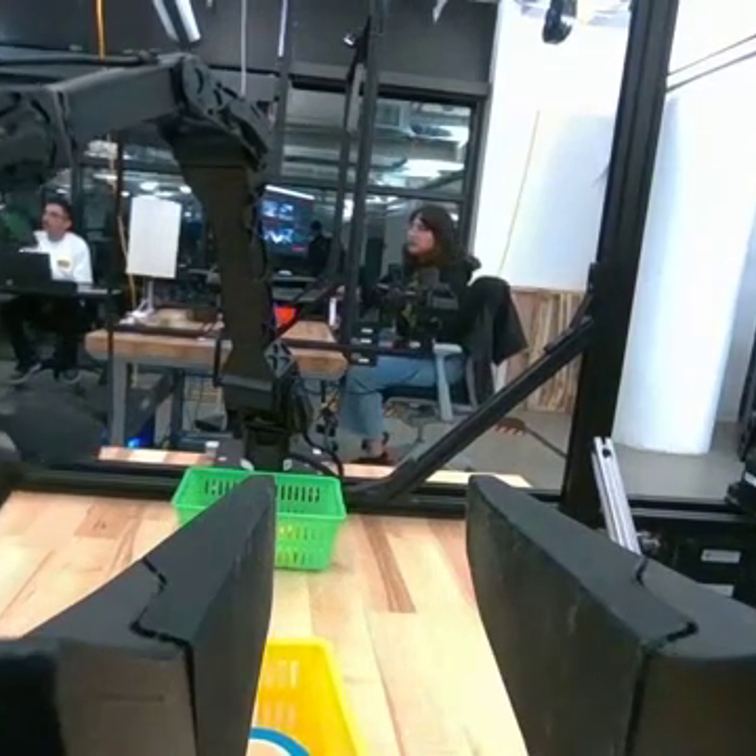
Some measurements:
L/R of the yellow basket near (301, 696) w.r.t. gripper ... Left.
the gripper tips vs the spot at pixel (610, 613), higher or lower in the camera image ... Higher.
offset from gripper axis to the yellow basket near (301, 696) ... Left: 18 mm, then down: 246 mm.
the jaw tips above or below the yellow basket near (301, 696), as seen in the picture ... Above.
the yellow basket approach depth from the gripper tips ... 209 mm.
